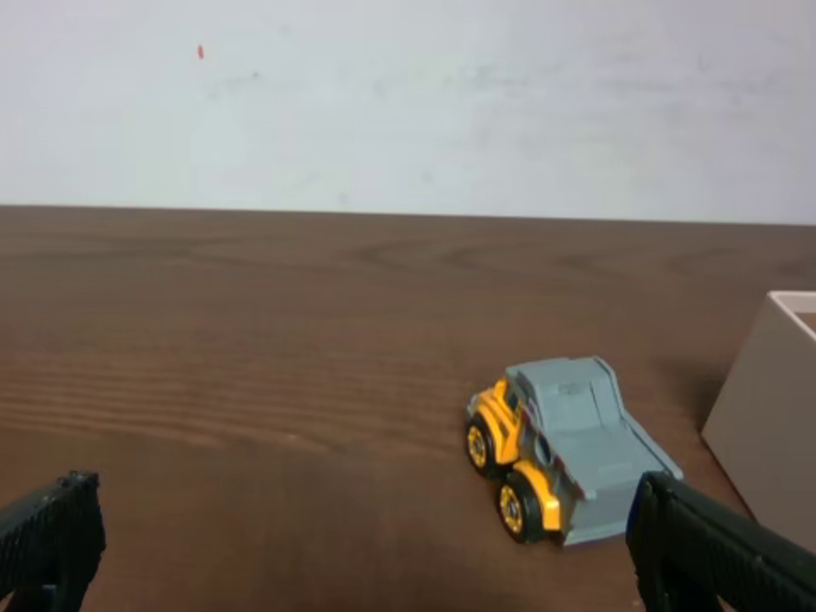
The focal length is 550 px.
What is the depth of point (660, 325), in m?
0.43
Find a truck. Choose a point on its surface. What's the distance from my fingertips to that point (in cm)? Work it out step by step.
Where the fingertips would meet: pixel (352, 502), depth ≈ 9.5 cm
Truck: pixel (566, 453), depth ≈ 24.2 cm
Forward = object depth − fingertip depth = 24.2 − 9.5 = 14.7 cm
Right of the fingertips ≈ 9.3 cm
Down from the fingertips ≈ 3.0 cm
Straight-line distance = √(forward² + right² + down²) = √(14.7² + 9.3² + 3.0²) = 17.7 cm
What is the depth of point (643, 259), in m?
0.52
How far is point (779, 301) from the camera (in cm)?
27.1
